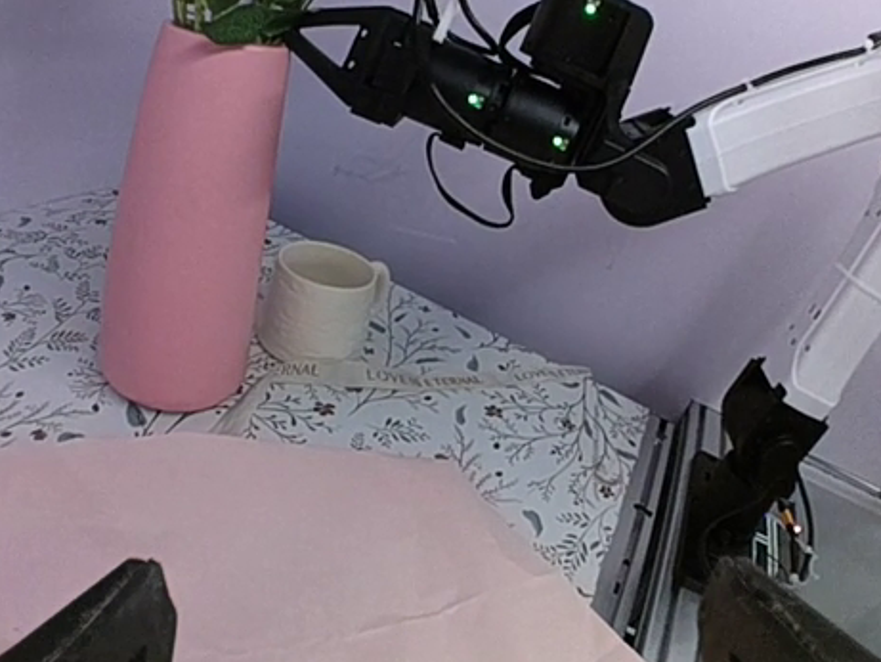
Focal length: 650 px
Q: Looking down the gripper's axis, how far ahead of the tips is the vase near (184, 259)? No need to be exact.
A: 31 cm
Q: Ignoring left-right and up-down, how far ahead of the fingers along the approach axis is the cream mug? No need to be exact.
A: 41 cm
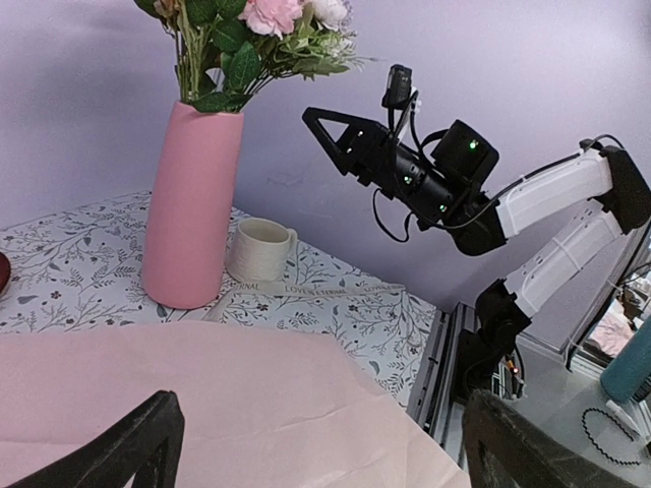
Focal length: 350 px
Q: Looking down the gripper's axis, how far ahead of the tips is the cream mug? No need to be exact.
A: 41 cm
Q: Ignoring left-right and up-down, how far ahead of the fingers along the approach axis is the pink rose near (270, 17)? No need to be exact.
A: 29 cm
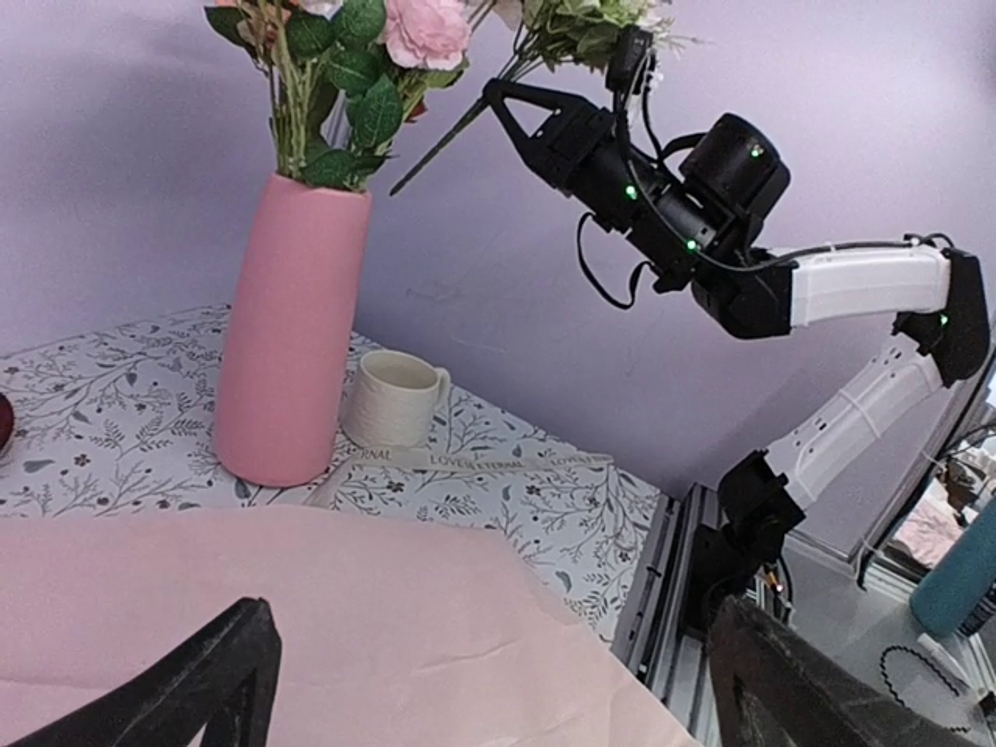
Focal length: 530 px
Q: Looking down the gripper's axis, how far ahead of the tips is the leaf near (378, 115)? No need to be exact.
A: 30 cm
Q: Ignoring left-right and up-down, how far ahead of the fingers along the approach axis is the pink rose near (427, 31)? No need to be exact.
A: 30 cm
